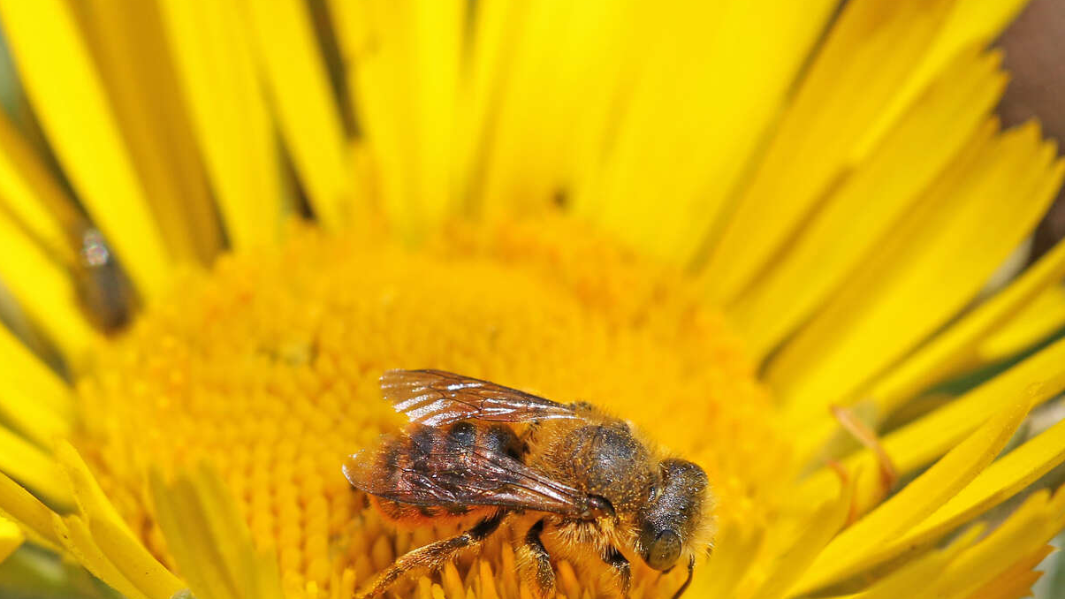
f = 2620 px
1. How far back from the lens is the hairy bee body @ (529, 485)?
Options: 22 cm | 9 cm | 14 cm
9 cm
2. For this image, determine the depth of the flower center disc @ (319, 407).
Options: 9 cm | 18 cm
9 cm
